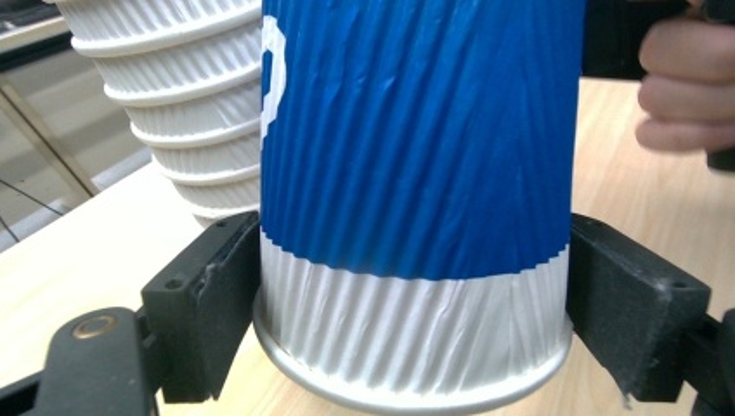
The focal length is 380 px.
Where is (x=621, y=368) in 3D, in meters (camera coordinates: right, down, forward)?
(0.043, 0.027, 0.063)

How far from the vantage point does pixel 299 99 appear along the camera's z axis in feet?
0.200

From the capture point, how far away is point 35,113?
129.8cm

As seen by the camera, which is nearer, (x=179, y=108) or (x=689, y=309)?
(x=689, y=309)

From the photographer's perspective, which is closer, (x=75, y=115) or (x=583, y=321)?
(x=583, y=321)

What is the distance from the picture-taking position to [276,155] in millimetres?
67

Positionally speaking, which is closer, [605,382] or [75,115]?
[605,382]

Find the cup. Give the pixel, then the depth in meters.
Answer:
[416, 172], 0.055 meters

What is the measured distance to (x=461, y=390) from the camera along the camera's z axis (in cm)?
6.0

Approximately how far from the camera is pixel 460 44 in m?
0.052

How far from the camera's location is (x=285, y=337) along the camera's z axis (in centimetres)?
6.8

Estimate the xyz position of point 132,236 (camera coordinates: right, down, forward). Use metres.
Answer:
(-0.233, 0.028, 0.371)

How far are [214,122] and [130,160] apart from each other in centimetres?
175.2

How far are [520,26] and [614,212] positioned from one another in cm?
28.2

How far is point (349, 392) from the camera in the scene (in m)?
0.061

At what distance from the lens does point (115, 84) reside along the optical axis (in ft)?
0.378

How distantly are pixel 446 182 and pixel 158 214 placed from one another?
40.9 cm

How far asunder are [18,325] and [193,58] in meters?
0.341
